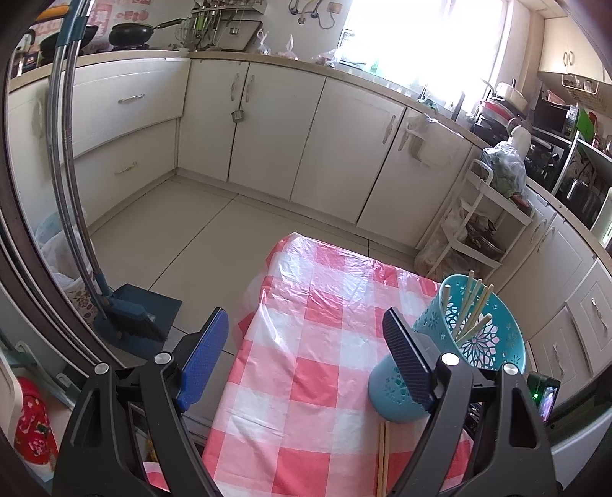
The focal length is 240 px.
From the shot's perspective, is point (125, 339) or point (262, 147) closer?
point (125, 339)

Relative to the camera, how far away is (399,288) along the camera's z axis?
405 mm

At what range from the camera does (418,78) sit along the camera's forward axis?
3.702ft

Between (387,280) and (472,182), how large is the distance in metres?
0.765

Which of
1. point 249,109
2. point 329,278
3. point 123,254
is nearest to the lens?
point 329,278

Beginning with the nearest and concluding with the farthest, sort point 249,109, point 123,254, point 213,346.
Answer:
point 213,346, point 123,254, point 249,109

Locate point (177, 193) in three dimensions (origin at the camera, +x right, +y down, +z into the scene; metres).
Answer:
(-0.705, -0.303, 1.149)

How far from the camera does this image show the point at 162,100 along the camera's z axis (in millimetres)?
800

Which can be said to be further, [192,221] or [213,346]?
[192,221]

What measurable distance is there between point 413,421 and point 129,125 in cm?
124.7

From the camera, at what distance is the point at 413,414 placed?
187 mm

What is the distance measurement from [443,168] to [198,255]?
3.578 ft

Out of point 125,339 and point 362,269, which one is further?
point 125,339

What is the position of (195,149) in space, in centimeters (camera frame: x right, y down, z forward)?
(-60.8, -55.1, 113.6)

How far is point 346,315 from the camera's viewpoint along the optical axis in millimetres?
328

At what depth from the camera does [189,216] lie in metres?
1.046

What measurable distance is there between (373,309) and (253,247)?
74.3cm

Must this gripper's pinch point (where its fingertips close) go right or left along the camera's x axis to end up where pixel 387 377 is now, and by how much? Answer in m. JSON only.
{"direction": "right", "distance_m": 0.089}

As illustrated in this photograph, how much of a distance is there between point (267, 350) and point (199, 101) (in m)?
1.227

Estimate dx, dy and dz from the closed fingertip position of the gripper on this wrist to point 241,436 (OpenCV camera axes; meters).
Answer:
(-0.061, 0.149, 0.039)

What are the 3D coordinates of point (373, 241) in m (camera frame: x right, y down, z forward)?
(0.385, -0.036, 1.277)

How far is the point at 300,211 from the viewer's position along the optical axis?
1.258 meters

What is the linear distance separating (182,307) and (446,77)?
195.7 cm

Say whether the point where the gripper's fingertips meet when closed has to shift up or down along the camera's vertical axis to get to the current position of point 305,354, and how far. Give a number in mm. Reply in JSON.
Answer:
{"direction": "down", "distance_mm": 94}

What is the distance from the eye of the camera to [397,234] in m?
1.198

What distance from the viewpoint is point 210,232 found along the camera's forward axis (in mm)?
1003

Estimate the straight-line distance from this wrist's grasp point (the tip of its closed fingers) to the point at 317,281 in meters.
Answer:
0.233
